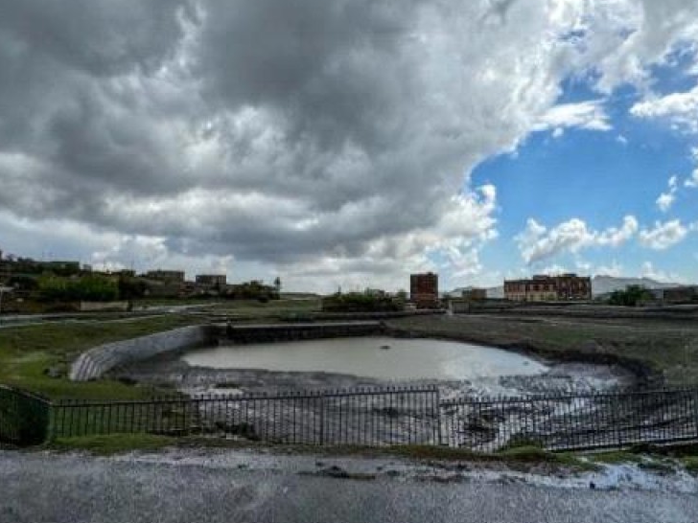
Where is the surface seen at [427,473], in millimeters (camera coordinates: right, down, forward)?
(1439, 3749, 9404)

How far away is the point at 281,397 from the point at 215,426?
12.6 feet

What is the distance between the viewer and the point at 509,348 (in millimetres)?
53665

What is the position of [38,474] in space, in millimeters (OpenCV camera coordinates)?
(-5095, 3585, 10088)

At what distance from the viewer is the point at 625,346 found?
38.8 m

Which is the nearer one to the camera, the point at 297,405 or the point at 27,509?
the point at 27,509

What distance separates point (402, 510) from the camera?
7.76m

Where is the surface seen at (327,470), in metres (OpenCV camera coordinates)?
(-0.30, 3.70, 9.71)

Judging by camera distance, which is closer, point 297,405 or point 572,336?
point 297,405

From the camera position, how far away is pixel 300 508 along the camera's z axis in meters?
7.97

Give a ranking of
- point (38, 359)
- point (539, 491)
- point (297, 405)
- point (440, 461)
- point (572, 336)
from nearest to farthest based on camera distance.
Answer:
point (539, 491) → point (440, 461) → point (297, 405) → point (38, 359) → point (572, 336)

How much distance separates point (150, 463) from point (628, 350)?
3682 centimetres

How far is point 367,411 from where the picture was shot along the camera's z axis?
2166 centimetres

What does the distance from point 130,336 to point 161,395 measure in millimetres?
29402

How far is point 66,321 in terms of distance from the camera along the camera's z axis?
52.9 metres

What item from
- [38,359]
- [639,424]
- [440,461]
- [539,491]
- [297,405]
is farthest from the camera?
[38,359]

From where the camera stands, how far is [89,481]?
9596 mm

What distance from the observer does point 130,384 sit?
30.9m

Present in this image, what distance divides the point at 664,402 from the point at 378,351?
38.6 metres

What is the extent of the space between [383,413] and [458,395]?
7152 millimetres

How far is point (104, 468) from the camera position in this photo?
10281 millimetres

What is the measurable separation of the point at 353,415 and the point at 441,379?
13742mm

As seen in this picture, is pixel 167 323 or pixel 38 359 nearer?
pixel 38 359
